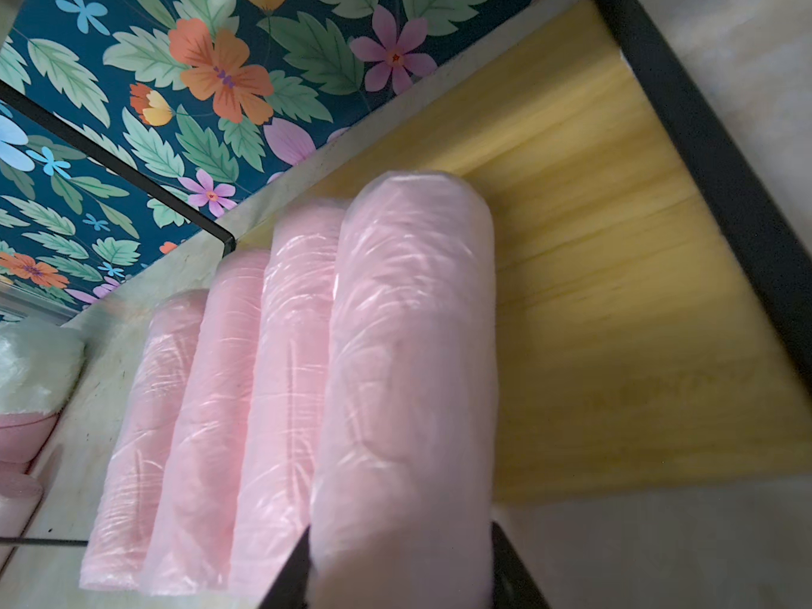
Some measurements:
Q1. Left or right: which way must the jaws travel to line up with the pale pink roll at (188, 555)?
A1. left

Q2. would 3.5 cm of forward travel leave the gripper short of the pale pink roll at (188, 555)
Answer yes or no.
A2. No

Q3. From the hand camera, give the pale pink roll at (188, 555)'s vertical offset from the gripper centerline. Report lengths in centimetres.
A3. 3.5 down

